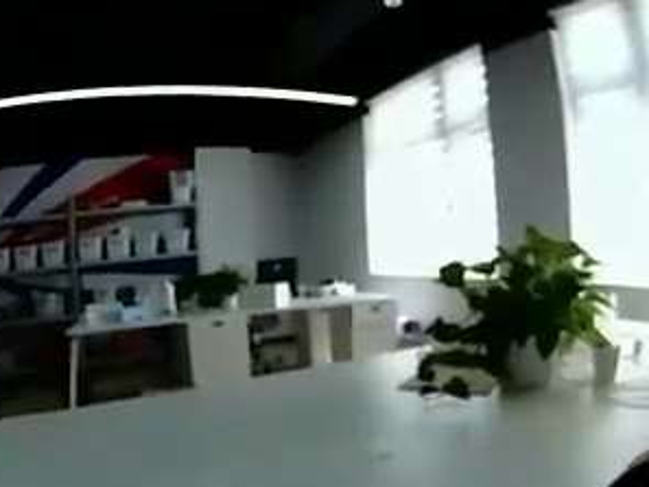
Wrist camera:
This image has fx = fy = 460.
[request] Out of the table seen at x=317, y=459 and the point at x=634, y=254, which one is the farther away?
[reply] the point at x=634, y=254
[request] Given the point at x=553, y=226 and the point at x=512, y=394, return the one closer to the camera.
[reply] the point at x=512, y=394
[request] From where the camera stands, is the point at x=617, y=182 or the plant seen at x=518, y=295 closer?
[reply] the plant seen at x=518, y=295
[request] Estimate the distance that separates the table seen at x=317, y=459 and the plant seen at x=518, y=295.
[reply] around 0.6 meters
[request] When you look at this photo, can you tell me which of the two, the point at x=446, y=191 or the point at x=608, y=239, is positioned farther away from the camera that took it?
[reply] the point at x=446, y=191
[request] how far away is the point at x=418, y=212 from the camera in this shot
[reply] around 4.0 meters
